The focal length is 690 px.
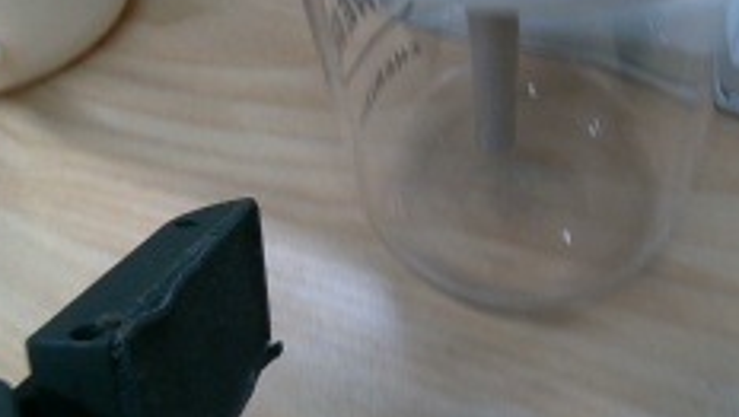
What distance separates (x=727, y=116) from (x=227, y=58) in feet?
0.463

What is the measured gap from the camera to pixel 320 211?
171mm

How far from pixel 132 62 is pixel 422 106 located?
0.090 m

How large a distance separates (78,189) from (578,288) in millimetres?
128

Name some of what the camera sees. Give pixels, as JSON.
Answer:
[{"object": "clear cup", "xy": [523, 154]}, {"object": "clear lidded jar", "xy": [523, 74]}]

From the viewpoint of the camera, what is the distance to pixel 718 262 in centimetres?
14.3

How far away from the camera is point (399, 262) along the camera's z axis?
0.519 feet

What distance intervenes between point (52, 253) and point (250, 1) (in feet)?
0.321

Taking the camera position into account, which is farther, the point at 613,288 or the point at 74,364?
the point at 613,288

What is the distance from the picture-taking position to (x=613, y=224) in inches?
6.07

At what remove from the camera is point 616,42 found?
174 mm

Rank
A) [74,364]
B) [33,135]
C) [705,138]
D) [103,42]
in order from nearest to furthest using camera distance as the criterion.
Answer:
[74,364] → [705,138] → [33,135] → [103,42]

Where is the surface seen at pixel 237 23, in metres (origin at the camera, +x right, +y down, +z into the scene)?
(-0.039, -0.056, 0.221)

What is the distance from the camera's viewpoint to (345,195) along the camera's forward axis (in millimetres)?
173

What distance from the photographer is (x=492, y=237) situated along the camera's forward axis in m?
0.158

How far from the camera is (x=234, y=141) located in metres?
0.190

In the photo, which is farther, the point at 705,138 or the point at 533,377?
the point at 705,138

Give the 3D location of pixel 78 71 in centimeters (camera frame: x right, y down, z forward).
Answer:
(-8.4, -4.0, 21.8)
